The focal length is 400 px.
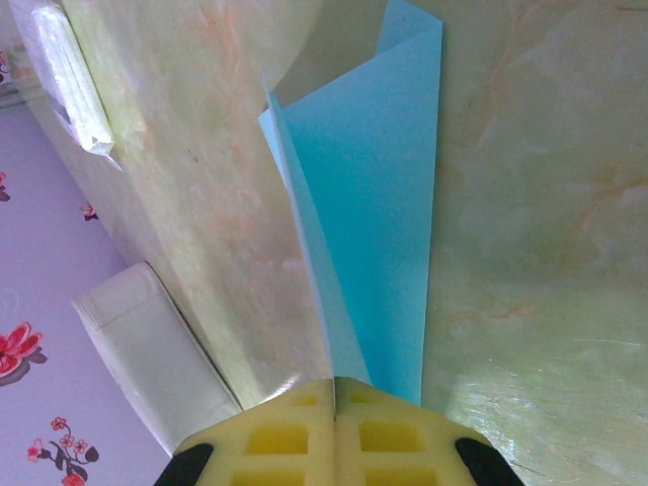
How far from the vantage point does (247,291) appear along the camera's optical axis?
261 millimetres

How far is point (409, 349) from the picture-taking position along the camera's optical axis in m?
0.143

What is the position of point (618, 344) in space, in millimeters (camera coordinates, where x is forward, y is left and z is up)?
(88, -66, -23)

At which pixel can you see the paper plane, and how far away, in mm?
[375, 223], 121 mm

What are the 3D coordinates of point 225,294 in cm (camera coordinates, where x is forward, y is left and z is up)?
(30.3, 7.8, -3.9)

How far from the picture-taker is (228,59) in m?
0.148

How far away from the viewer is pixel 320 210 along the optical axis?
135 millimetres

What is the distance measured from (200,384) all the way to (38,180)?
1.593 ft

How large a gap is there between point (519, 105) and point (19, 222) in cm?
79.3

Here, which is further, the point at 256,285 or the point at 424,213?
the point at 256,285

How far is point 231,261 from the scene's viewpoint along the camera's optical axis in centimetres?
25.5

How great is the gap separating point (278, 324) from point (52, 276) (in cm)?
59.7

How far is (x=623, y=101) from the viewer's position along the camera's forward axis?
2.63 inches

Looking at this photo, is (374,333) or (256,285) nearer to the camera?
(374,333)

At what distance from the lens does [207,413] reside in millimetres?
473

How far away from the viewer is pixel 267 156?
0.161 metres

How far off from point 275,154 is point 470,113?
0.280 ft

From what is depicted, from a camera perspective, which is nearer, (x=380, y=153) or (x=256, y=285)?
(x=380, y=153)
